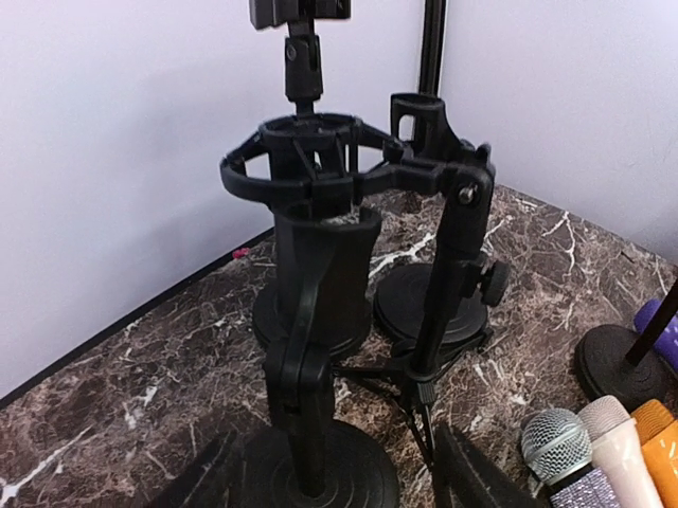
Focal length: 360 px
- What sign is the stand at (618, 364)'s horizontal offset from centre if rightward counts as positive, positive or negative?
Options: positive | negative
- positive
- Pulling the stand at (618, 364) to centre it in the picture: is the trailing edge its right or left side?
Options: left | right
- right
